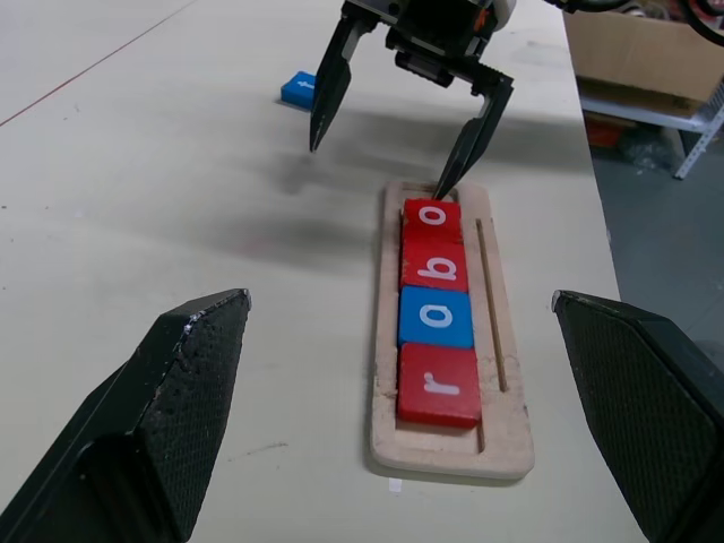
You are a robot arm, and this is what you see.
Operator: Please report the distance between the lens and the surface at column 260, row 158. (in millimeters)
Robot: around 284 mm
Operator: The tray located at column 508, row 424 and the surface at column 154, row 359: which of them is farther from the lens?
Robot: the tray located at column 508, row 424
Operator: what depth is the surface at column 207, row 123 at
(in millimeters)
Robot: around 308 mm
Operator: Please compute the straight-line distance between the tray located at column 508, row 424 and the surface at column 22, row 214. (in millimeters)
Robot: around 260 mm
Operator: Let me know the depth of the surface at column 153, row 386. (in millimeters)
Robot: around 62 mm
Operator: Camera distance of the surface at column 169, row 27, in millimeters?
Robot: around 416 mm
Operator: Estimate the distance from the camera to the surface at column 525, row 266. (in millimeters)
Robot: around 236 mm
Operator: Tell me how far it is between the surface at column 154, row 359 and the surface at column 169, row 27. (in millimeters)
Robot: around 450 mm
